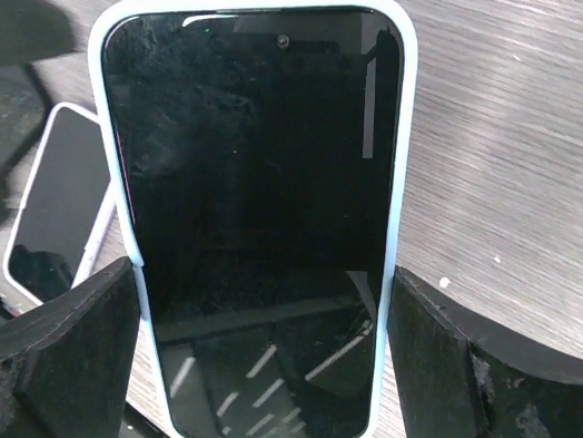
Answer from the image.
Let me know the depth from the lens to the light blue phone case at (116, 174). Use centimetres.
12.2
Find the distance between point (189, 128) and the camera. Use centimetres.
11.6
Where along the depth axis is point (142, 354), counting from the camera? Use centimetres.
34.1
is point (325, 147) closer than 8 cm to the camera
No
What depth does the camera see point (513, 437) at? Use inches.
2.8
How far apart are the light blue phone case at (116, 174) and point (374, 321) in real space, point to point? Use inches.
3.3
